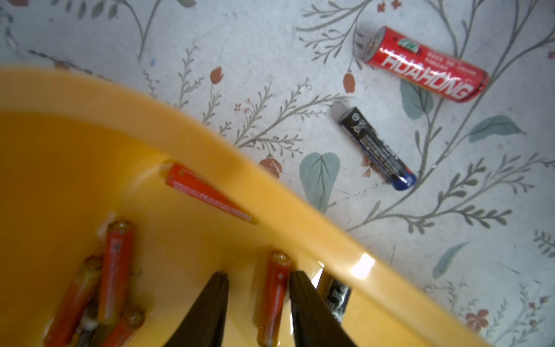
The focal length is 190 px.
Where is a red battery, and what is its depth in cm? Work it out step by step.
Position in the image: (440, 73)
Edge pixels: (369, 41), (481, 92)
Size in pixels = sqrt((481 - 369)^2 + (92 - 41)^2) = 123 px
True size: about 5.3 cm
Depth = focal length * true size / size in pixels = 190 * 5.3 / 123 = 8.2 cm
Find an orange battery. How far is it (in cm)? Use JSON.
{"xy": [81, 289], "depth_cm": 8.8}
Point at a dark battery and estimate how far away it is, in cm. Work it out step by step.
Position in the image: (353, 122)
Edge pixels: (345, 112), (409, 187)
Size in pixels = sqrt((409 - 345)^2 + (187 - 112)^2) = 99 px
True size: about 4.4 cm
Depth = focal length * true size / size in pixels = 190 * 4.4 / 99 = 8.4 cm
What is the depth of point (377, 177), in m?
0.095
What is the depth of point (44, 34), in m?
0.081
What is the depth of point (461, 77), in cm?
8.4
